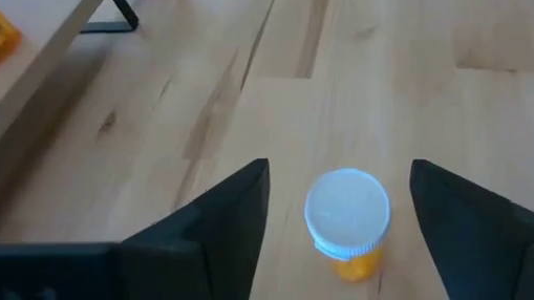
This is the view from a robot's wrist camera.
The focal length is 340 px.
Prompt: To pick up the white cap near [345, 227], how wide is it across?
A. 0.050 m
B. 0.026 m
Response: B

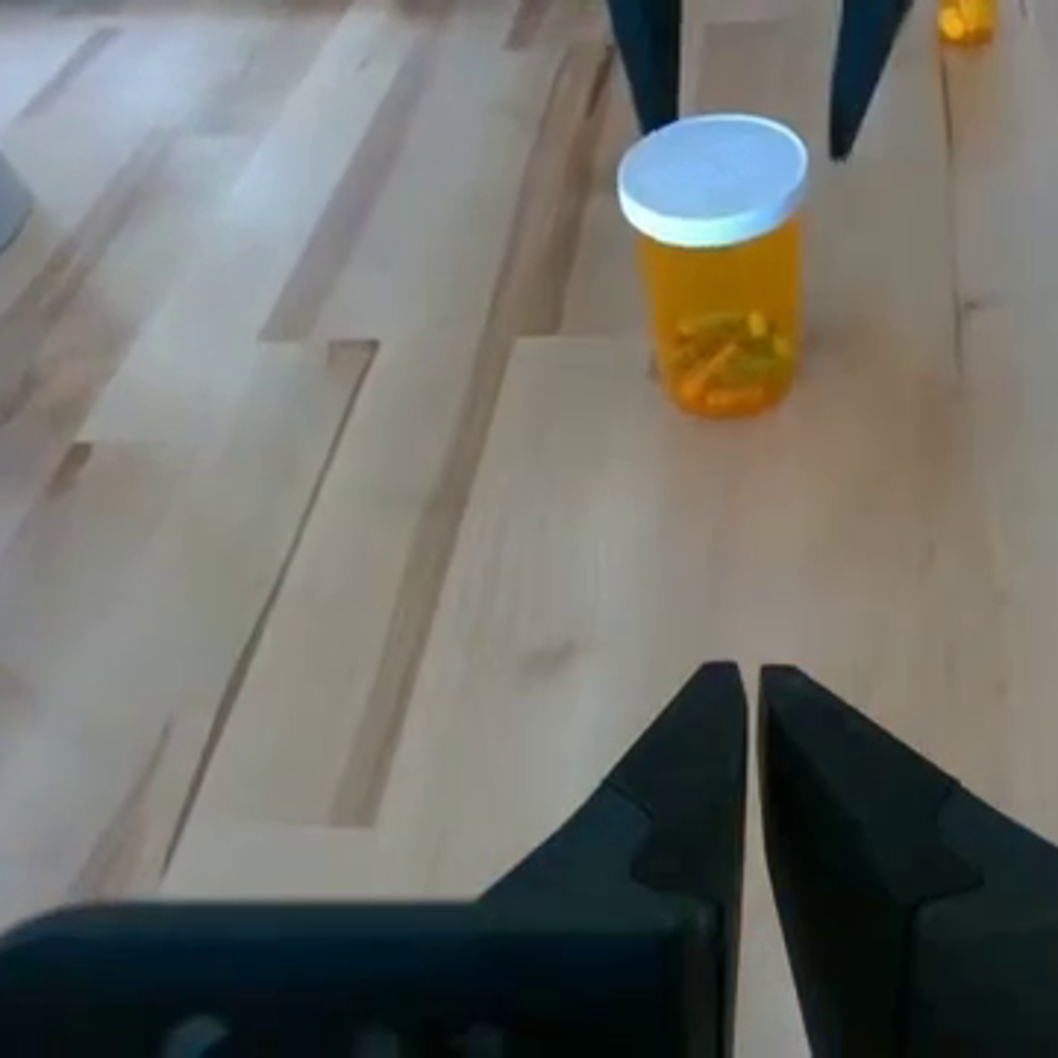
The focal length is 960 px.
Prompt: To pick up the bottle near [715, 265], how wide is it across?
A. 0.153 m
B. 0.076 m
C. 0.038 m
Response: C

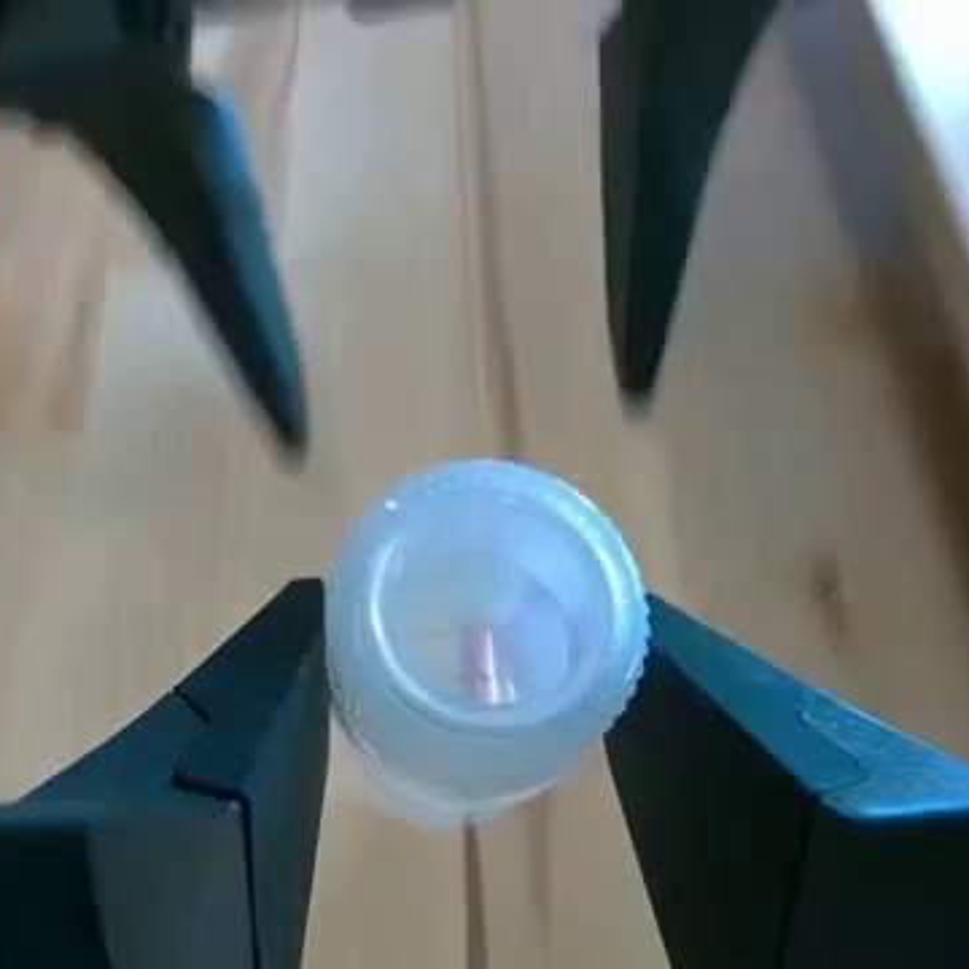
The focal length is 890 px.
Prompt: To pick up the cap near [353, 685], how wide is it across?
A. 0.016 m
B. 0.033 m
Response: B

